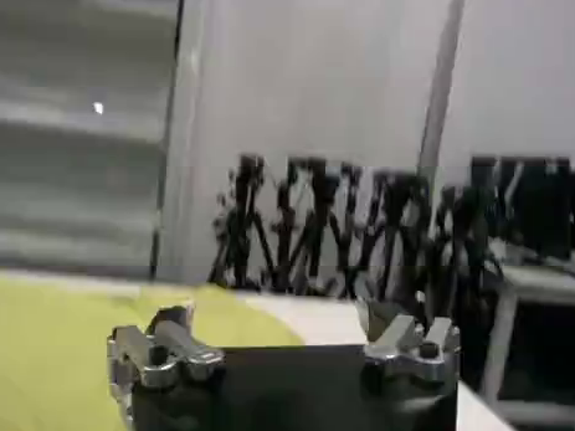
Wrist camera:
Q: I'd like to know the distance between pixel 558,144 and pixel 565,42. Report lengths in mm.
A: approx. 472 mm
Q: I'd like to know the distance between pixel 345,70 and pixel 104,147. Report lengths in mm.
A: approx. 1045 mm
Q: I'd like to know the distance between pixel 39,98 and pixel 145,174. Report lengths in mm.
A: approx. 435 mm
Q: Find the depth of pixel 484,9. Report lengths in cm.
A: approx. 185.7 cm
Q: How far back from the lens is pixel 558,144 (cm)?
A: approx. 203.8 cm
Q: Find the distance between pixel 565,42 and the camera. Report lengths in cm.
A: approx. 196.3 cm
